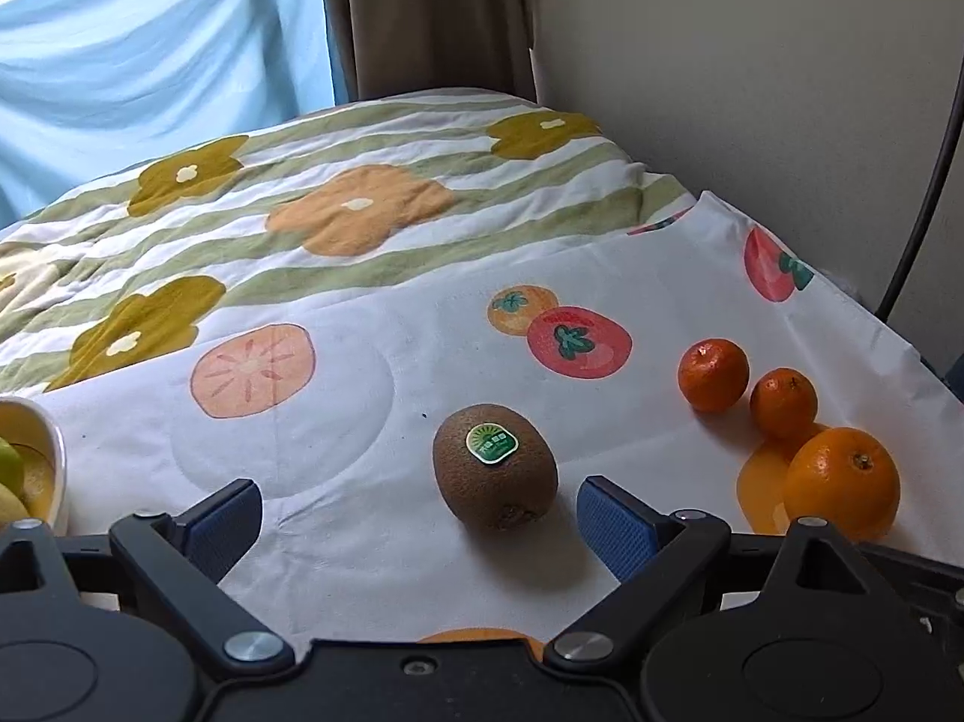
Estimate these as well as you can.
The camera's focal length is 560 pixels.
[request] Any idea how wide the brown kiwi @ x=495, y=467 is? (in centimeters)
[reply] I'd say 4.8 cm.
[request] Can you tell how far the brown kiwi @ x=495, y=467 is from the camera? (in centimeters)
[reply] Roughly 21.7 cm from the viewpoint.
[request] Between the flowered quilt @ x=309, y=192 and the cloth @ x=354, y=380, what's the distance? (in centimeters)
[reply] 68.7 cm
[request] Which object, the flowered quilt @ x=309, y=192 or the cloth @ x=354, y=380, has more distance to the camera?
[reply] The flowered quilt sits farther back.
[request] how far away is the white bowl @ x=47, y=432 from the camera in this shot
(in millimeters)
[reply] Maybe 265 mm.
